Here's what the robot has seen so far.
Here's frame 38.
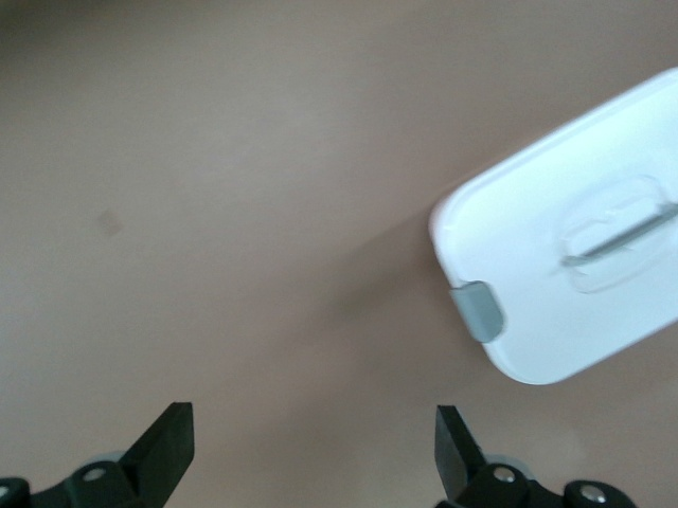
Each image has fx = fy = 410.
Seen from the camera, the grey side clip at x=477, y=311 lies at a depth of 16.2 inches.
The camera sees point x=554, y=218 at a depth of 16.0 inches.
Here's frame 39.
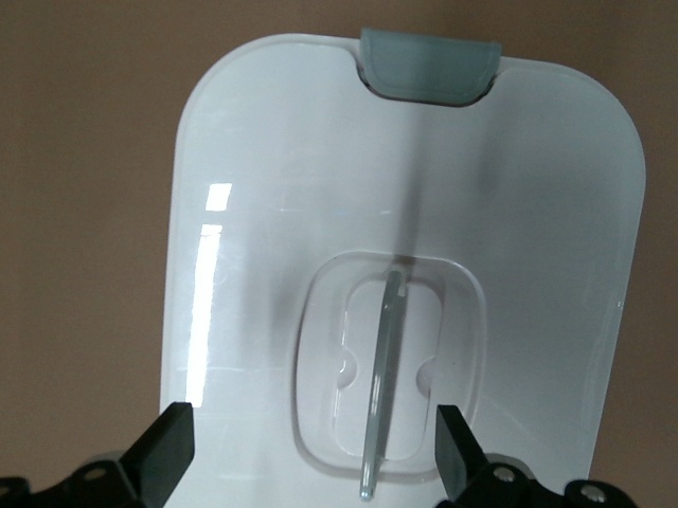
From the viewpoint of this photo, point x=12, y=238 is 14.1 inches away.
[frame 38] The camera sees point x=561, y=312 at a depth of 16.8 inches.
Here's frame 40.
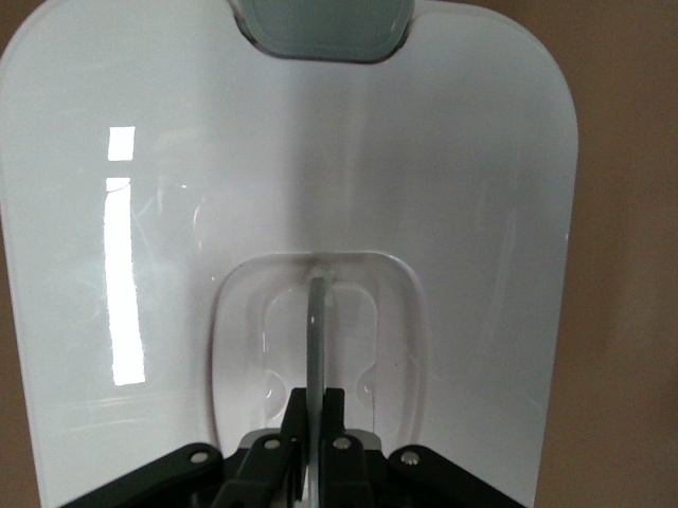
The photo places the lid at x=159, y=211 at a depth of 7.1 inches.
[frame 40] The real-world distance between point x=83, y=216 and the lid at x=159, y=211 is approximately 1.2 inches.
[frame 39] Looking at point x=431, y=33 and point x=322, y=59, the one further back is point x=431, y=33.
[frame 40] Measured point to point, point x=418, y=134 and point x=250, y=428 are 6.4 inches apart.
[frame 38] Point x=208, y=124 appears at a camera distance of 19.6 inches.
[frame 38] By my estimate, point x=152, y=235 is 20.5 inches from the camera.
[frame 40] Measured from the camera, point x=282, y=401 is 7.8 inches away.
